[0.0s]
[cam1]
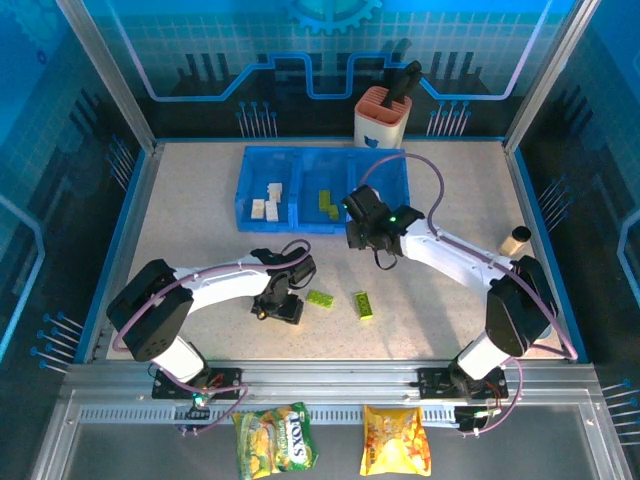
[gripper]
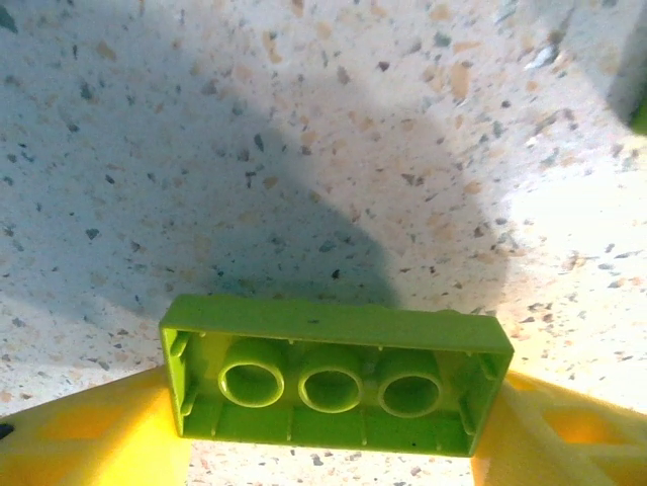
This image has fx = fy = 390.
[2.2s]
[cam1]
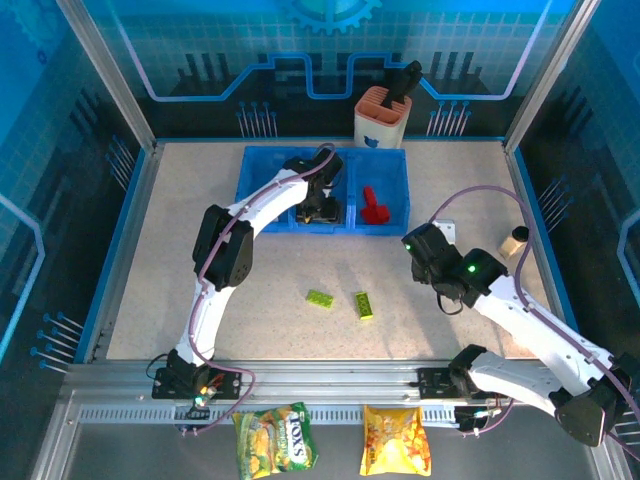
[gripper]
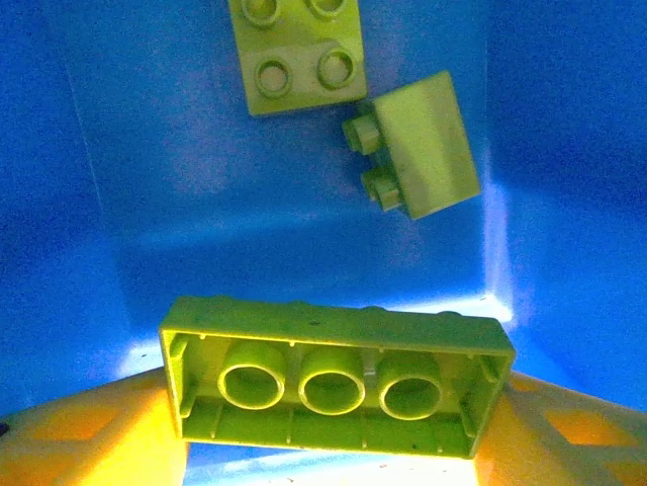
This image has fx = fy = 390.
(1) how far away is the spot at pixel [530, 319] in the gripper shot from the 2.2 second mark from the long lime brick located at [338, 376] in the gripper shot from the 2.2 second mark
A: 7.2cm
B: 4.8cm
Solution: A: 7.2cm
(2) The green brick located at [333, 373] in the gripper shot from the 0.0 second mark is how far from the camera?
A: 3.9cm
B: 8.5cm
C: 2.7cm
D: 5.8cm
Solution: B: 8.5cm
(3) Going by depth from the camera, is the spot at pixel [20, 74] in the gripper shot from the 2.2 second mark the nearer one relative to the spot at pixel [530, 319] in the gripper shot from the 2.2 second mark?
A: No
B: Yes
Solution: B: Yes
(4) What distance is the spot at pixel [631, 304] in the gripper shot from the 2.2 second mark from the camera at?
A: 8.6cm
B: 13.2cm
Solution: A: 8.6cm
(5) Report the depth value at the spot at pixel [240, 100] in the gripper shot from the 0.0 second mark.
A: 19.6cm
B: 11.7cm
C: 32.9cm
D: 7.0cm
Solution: D: 7.0cm
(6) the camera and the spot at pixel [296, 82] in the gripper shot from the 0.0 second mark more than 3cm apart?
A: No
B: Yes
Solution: B: Yes
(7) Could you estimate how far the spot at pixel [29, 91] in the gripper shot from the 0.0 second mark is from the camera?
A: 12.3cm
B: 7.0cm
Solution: B: 7.0cm
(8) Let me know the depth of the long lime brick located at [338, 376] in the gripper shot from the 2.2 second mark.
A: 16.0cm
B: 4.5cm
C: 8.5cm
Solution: C: 8.5cm
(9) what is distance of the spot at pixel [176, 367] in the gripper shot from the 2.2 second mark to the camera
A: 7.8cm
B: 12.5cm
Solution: A: 7.8cm
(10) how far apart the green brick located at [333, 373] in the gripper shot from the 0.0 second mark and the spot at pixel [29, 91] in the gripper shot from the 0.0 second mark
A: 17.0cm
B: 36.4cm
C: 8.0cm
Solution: C: 8.0cm
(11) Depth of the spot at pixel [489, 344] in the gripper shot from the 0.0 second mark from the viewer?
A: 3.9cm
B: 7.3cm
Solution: B: 7.3cm
